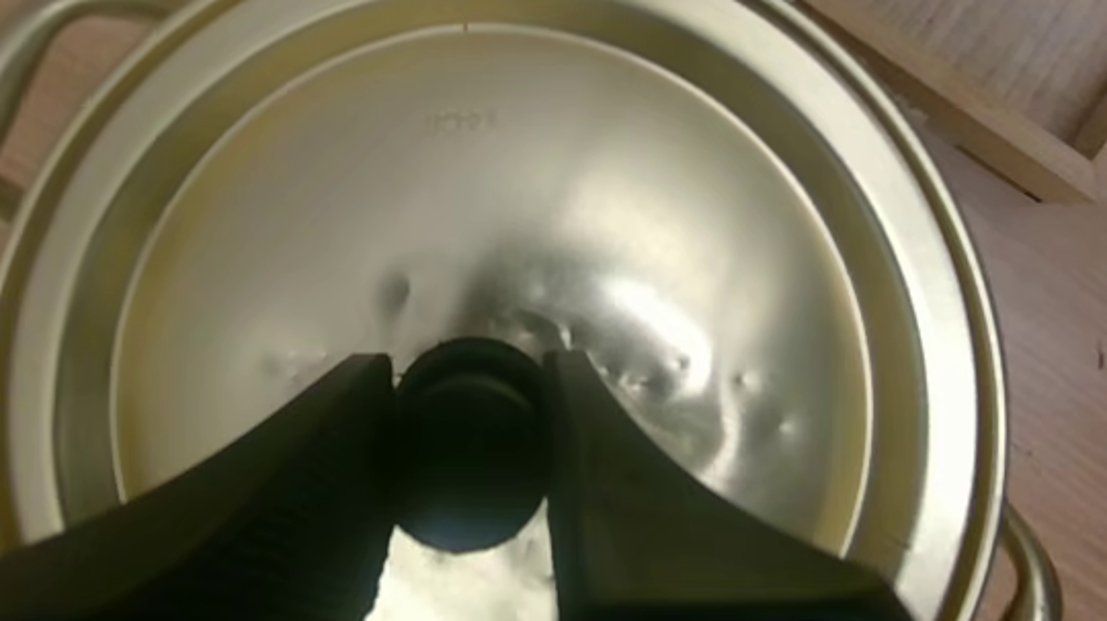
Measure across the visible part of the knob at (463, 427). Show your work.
Real size ≈ 3.1 cm
Edge pixels: (463, 339), (463, 552)
Size in pixels = 552 − 339 = 213 px
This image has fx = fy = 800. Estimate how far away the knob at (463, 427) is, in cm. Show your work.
Distance = focal length × real size / size in pixels = 800 × 3.1 / 213 = 11.6 cm
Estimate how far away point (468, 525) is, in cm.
11.1
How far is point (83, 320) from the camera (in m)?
0.134
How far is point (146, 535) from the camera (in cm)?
6.8
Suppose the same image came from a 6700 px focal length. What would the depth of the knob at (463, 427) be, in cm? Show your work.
Distance = focal length × real size / size in pixels = 6700 × 3.1 / 213 = 97.5 cm
